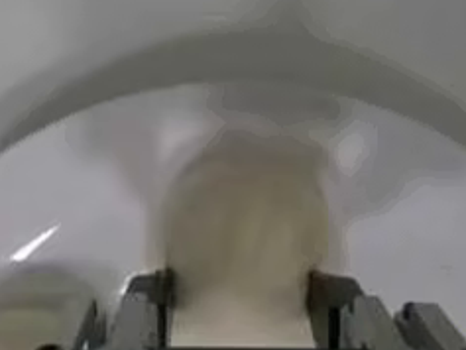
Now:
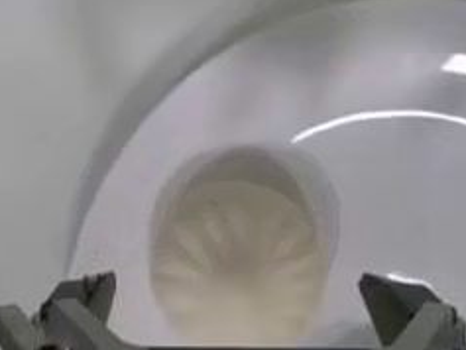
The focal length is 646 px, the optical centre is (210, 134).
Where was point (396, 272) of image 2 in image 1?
out of view
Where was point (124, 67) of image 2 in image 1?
out of view
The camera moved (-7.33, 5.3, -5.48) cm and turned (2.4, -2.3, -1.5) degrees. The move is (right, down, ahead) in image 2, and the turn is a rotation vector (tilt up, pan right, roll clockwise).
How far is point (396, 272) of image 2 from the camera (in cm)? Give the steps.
Same point in image 1: out of view, so can't triangulate
Estimated depth ~ 30.9 cm
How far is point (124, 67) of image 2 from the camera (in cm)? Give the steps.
Same point in image 1: out of view, so can't triangulate
Estimated depth ~ 32.5 cm
